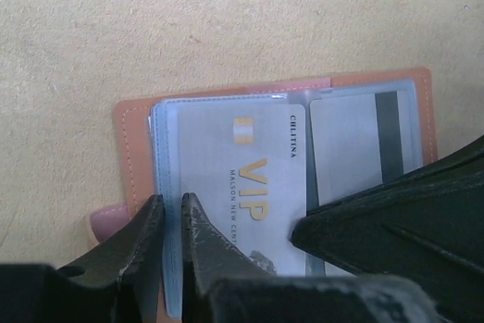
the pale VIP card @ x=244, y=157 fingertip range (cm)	3.6
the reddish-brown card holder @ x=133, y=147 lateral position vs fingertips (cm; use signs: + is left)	1.7
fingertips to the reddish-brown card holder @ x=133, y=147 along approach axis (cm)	2.0
